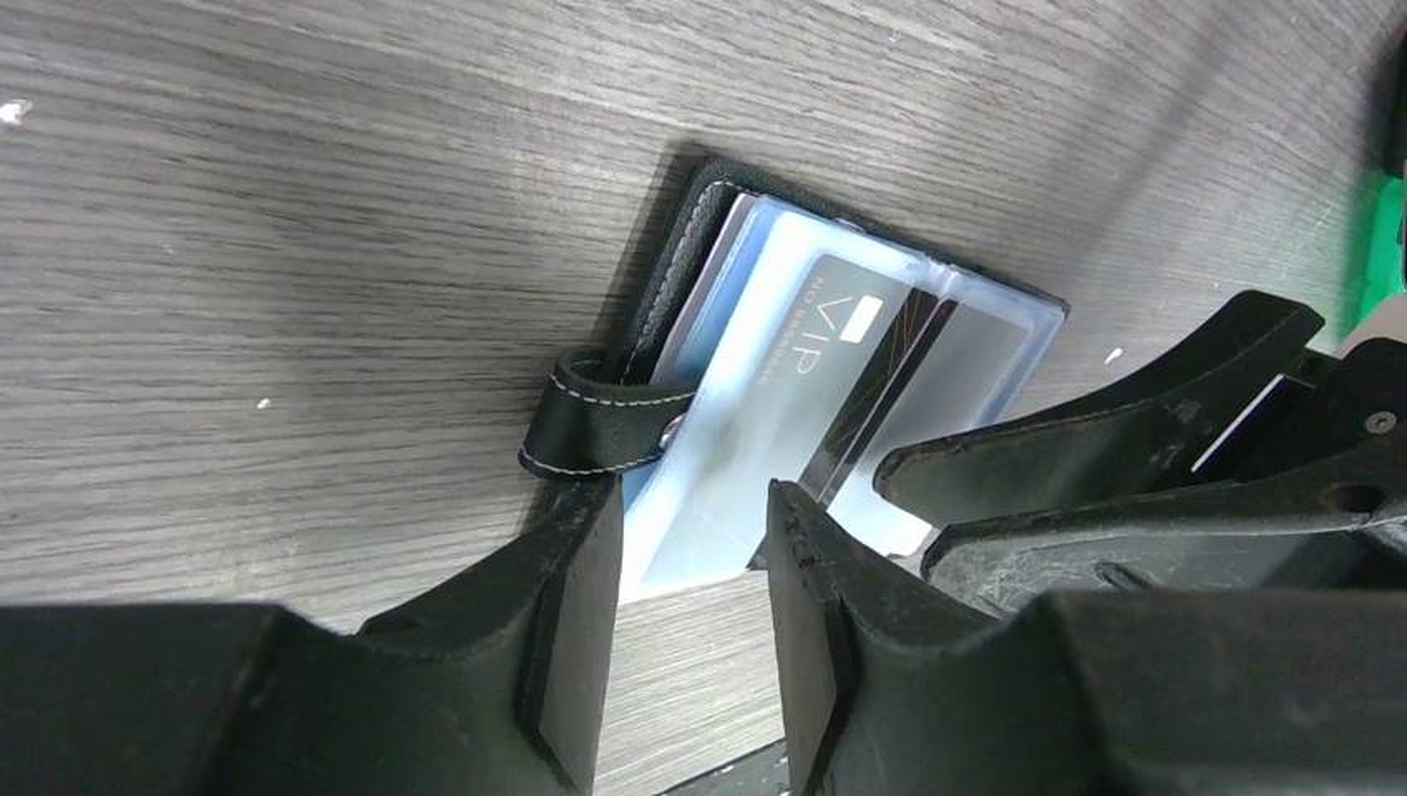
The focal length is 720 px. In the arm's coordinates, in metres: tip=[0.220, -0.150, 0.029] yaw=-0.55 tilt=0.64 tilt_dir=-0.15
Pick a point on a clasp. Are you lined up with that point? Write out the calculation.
Clasp: pixel (599, 435)
Where the gripper would land, going straight down: (677, 474)
Gap right in the picture ≈ -0.018 m
Gap up in the picture ≈ 0.020 m
Picture right, in the arm's axes = (cos(yaw), sin(yaw)) = (cos(-0.55), sin(-0.55)) = (0.853, -0.523)
Picture up, in the arm's axes = (-sin(yaw), cos(yaw)) = (0.523, 0.853)
Move = gap right * picture right + gap up * picture up = -0.018 * (0.853, -0.523) + 0.020 * (0.523, 0.853) = (-0.005, 0.026) m
Goal = tip + move = (0.220, -0.150) + (-0.005, 0.026) = (0.215, -0.124) m
Distance to move = sqrt((-0.005)^2 + 0.026^2) = 0.026 m
Lined up (within 0.02 m)? 0.026 >= 0.02, so no
